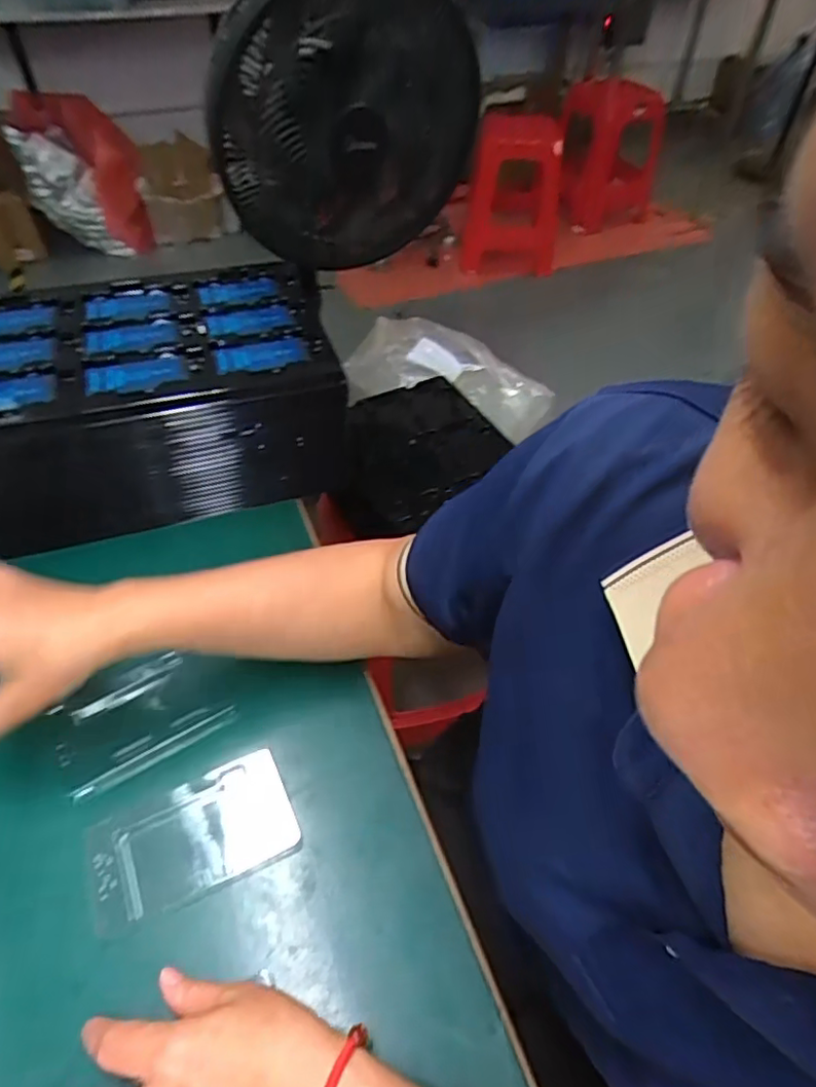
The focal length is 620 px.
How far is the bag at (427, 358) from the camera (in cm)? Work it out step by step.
Endpoints: (350, 355), (553, 405)
Real span: about 36.4 cm
Apparent span = sqrt((553 - 350)^2 + (405 - 355)^2) = 209 px
Distance from the camera = focal length * real span / apparent span = 620 * 36.4 / 209 = 108.0 cm
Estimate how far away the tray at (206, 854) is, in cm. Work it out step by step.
Endpoints: (90, 891), (288, 796)
Real span: about 14.7 cm
Apparent span = sqrt((288 - 90)^2 + (891 - 796)^2) = 220 px
Distance from the camera = focal length * real span / apparent span = 620 * 14.7 / 220 = 41.4 cm
